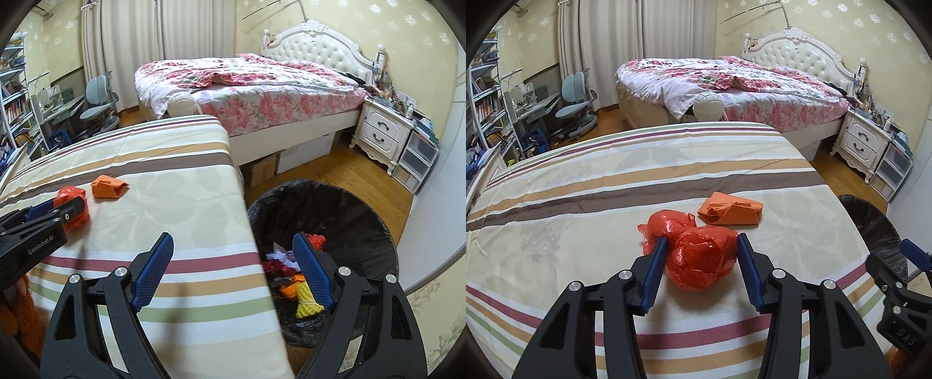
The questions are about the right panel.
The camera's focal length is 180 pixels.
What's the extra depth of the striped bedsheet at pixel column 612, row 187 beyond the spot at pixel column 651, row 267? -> about 11.4 centimetres
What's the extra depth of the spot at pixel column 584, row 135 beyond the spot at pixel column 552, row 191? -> about 152.4 centimetres
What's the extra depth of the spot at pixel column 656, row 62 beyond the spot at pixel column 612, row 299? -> about 139.8 centimetres
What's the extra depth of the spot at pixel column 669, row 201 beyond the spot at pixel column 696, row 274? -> about 7.9 centimetres
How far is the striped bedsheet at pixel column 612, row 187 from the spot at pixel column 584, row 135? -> about 211.4 centimetres
